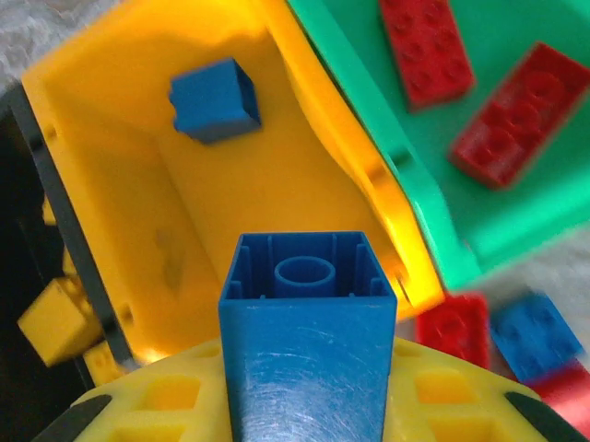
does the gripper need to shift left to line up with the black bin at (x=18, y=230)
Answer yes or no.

Yes

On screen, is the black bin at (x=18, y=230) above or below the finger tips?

Above

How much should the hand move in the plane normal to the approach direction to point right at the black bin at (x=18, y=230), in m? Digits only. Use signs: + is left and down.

(0.203, 0.044)

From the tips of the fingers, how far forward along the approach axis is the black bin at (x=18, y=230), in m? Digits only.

0.156

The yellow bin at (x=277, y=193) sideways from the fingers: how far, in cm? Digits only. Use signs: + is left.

1.6

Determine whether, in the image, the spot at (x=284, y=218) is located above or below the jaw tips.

Above

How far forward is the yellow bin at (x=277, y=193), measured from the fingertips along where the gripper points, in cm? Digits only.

13.1

